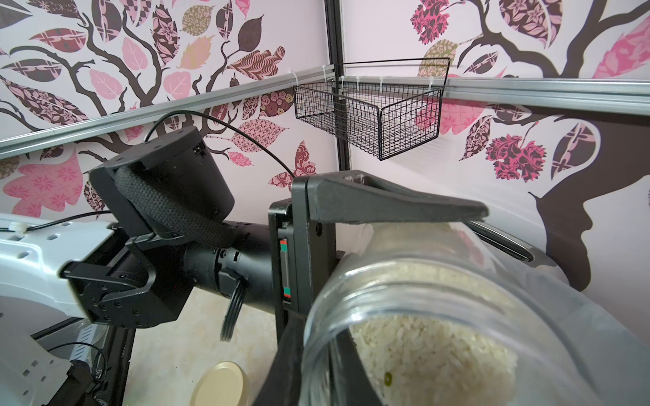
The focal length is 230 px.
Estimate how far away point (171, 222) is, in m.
0.13
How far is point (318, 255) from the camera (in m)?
0.12
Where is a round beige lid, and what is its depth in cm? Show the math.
Position in the image: (222, 386)
Edges: (197, 383), (247, 383)
Apparent size = 247 - 197 = 50 px
Actual size: about 7.9 cm
Distance = focal length * actual size / apparent size = 230 * 7.9 / 50 = 36.3 cm
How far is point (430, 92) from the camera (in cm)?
44.6
